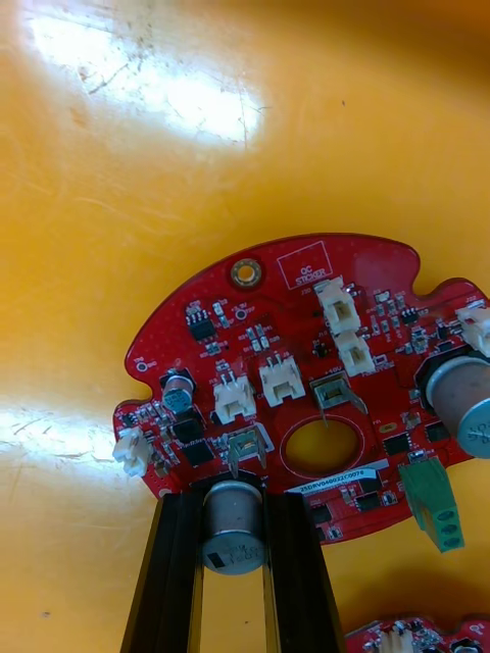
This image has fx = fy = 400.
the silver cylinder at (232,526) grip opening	1.4 cm
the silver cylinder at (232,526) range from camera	8.9 cm
